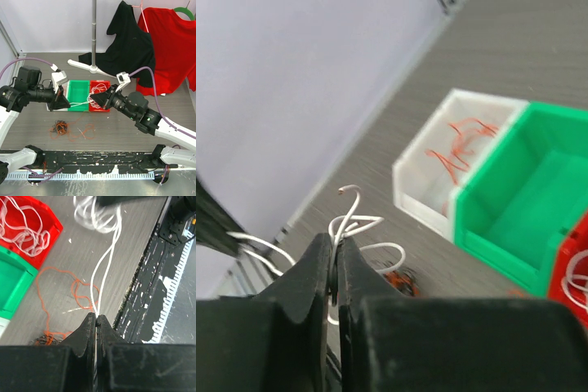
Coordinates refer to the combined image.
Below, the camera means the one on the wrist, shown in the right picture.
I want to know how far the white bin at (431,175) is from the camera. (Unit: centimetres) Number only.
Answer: 53.9
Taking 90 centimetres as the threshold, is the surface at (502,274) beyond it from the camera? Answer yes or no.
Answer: no
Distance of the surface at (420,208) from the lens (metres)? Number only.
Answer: 0.486
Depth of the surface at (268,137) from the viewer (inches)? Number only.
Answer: 27.9
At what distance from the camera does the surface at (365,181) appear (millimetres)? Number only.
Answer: 650
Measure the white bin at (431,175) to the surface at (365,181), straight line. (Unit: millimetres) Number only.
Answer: 153
